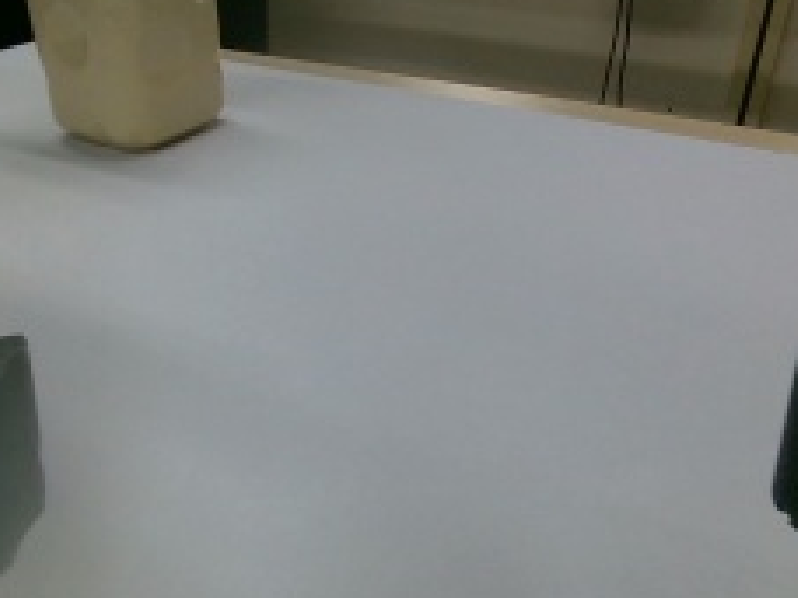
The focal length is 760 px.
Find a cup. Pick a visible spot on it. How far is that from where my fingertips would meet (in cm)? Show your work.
Where the fingertips would meet: at (396, 353), depth ≈ 11.2 cm
Cup: at (124, 33), depth ≈ 38.3 cm
Ahead = object depth - fingertip depth = 38.3 - 11.2 = 27.1 cm
Right of the fingertips ≈ -11.6 cm
Down from the fingertips ≈ -14.6 cm
Straight-line distance = √(ahead² + right² + down²) = √(27.1² + (-11.6)² + (-14.6)²) = 32.9 cm
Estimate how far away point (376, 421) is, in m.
0.222
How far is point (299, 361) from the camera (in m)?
0.249
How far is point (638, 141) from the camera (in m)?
0.414
